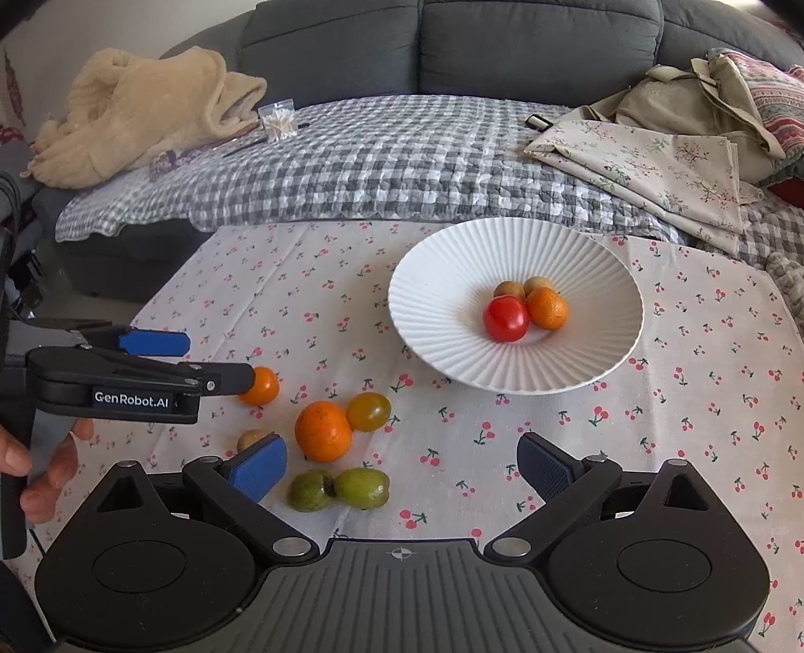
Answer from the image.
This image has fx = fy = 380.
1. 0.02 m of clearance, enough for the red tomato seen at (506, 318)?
No
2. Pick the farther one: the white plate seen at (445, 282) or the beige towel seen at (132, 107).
The beige towel
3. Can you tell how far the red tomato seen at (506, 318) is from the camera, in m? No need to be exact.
0.29 m
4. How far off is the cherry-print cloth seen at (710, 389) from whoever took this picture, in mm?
238 mm
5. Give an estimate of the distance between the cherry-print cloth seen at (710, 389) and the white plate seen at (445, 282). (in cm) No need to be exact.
26 cm
